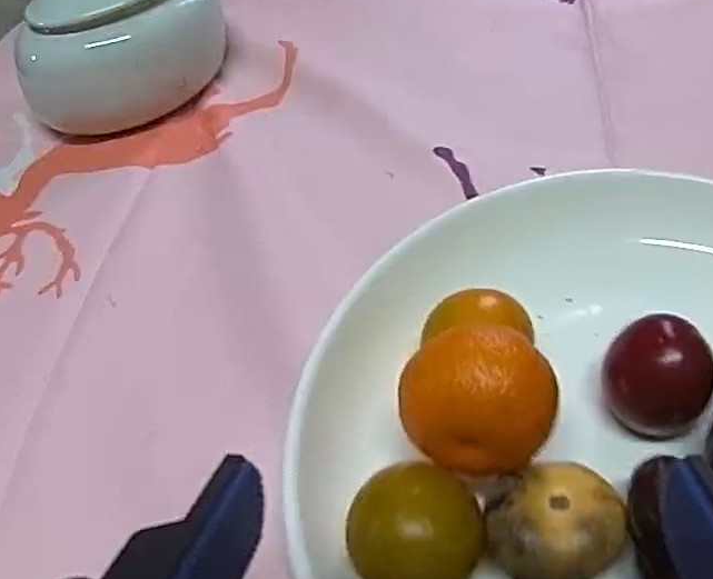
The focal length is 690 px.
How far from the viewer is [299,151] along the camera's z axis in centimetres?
35.3

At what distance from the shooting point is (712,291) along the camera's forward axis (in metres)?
0.250

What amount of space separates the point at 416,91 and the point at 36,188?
0.744 feet

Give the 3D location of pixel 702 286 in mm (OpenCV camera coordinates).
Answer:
(139, -1, 252)

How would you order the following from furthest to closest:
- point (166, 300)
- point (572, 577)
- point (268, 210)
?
point (268, 210) > point (166, 300) > point (572, 577)

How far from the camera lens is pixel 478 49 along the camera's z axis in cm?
40.8

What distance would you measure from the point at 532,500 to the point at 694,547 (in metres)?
0.085

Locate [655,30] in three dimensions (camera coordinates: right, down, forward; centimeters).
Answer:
(20.0, -17.9, 41.0)

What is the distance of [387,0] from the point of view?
0.467 m

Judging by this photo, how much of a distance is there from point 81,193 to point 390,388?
21.8cm

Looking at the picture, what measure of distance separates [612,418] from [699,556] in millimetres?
139

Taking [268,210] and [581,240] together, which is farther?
[268,210]

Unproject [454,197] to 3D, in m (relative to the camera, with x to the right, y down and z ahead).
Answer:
(0.046, -0.044, 0.319)

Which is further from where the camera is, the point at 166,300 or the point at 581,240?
the point at 166,300

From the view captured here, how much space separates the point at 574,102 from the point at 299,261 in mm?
185

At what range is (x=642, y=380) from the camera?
20.1 centimetres

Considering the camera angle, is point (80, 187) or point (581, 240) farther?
point (80, 187)

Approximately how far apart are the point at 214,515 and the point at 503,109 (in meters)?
0.312

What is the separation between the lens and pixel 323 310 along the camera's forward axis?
0.912 ft

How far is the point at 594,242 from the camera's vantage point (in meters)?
0.267

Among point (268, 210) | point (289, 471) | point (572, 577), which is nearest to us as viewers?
point (572, 577)

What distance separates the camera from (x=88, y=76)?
35.8cm

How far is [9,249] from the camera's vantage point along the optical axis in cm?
32.3
